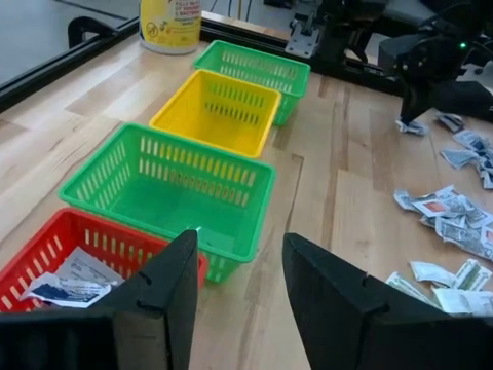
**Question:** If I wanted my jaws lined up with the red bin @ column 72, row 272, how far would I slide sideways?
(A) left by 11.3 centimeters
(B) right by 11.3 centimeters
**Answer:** A

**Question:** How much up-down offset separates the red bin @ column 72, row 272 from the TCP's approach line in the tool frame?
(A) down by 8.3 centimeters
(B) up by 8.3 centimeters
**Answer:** A

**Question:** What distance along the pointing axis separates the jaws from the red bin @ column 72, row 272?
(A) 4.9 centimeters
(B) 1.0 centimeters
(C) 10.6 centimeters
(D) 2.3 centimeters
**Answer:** C

